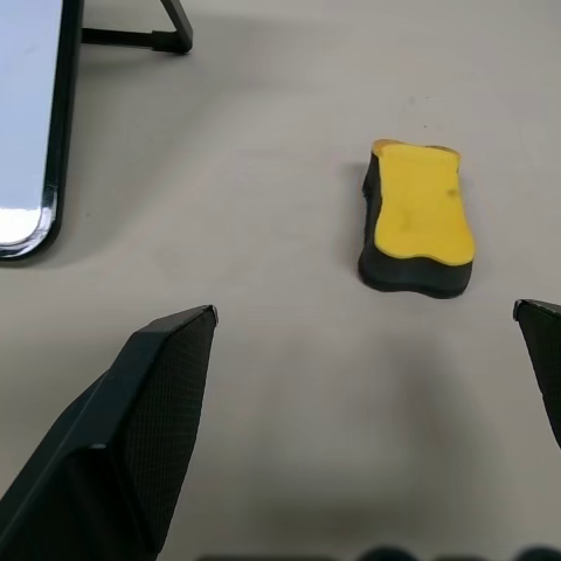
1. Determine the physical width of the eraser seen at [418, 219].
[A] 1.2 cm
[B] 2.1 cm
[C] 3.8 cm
C
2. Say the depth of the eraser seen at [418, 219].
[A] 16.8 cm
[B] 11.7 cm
A
